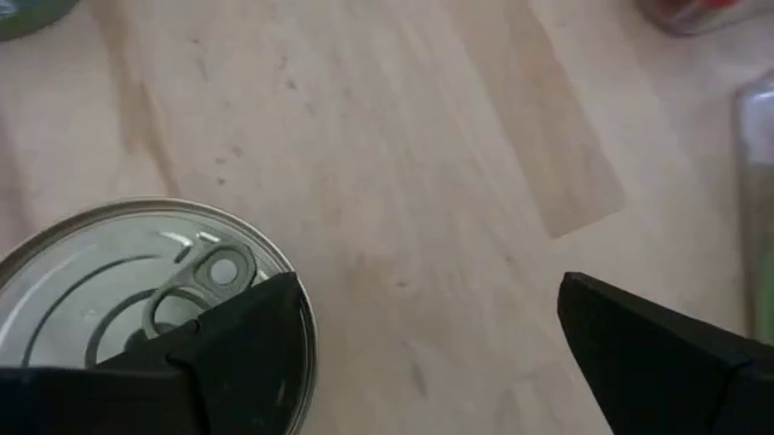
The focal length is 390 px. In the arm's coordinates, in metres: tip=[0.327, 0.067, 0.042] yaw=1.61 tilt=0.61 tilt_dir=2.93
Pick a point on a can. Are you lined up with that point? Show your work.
Can: pixel (30, 19)
Going straight down, the gripper lands at: (396, 292)
Error right in the picture ≈ -0.135 m
Error up in the picture ≈ 0.093 m
Picture right, in the arm's axes = (cos(yaw), sin(yaw)) = (cos(1.61), sin(1.61)) = (-0.039, 0.999)
Picture up, in the arm's axes = (-sin(yaw), cos(yaw)) = (-0.999, -0.039)
Move = error right × picture right + error up × picture up = -0.135 × (-0.039, 0.999) + 0.093 × (-0.999, -0.039) = (-0.088, -0.138) m
Goal = tip + move = (0.327, 0.067) + (-0.088, -0.138) = (0.239, -0.071) m
Distance to move = √((-0.088)² + (-0.138)²) = 0.164 m
Lined up (within 0.02 m)? 0.164 ≥ 0.02, so no
